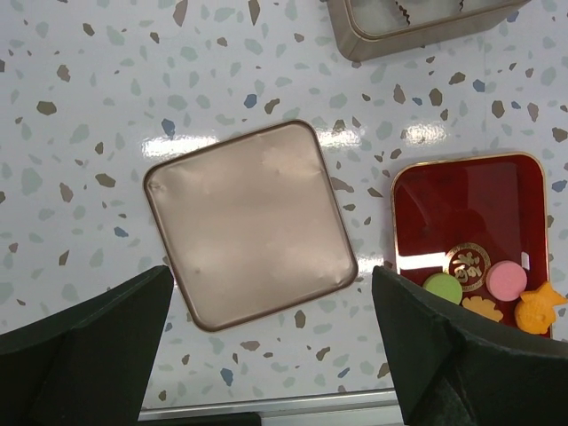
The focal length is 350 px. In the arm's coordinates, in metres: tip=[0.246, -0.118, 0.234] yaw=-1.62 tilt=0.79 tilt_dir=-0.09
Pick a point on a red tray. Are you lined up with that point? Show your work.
Red tray: at (472, 213)
Going straight down, the gripper lands at: (271, 227)
Error right in the picture ≈ 0.221 m
Error up in the picture ≈ 0.015 m
Picture right, in the arm's axes = (cos(yaw), sin(yaw)) = (cos(-1.62), sin(-1.62)) = (-0.049, -0.999)
Picture up, in the arm's axes = (-sin(yaw), cos(yaw)) = (0.999, -0.049)
Move = error right × picture right + error up × picture up = 0.221 × (-0.049, -0.999) + 0.015 × (0.999, -0.049) = (0.004, -0.222) m
Target = tip + move = (0.246, -0.118) + (0.004, -0.222) = (0.250, -0.340) m
Length of the move = √(0.004² + (-0.222)²) = 0.222 m
Lined up (within 0.02 m)? 0.222 ≥ 0.02, so no
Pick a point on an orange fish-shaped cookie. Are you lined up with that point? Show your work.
Orange fish-shaped cookie: at (535, 315)
Going straight down, the gripper lands at: (271, 227)
Error right in the picture ≈ 0.284 m
Error up in the picture ≈ -0.094 m
Picture right, in the arm's axes = (cos(yaw), sin(yaw)) = (cos(-1.62), sin(-1.62)) = (-0.049, -0.999)
Picture up, in the arm's axes = (-sin(yaw), cos(yaw)) = (0.999, -0.049)
Move = error right × picture right + error up × picture up = 0.284 × (-0.049, -0.999) + (-0.094) × (0.999, -0.049) = (-0.108, -0.279) m
Target = tip + move = (0.246, -0.118) + (-0.108, -0.279) = (0.138, -0.397) m
Length of the move = √((-0.108)² + (-0.279)²) = 0.299 m
Lined up (within 0.02 m)? 0.299 ≥ 0.02, so no
